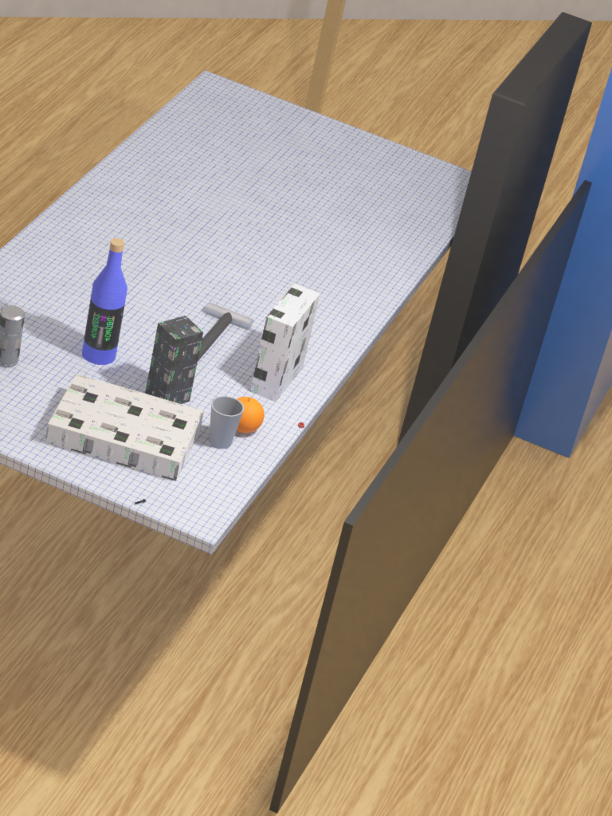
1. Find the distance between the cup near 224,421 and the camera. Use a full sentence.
The range from the camera to the cup near 224,421 is 4.68m.
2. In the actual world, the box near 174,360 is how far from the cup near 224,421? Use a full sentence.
The distance of the box near 174,360 from the cup near 224,421 is about 0.18m.
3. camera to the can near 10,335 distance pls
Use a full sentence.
The photo places the can near 10,335 at a depth of 4.77m.
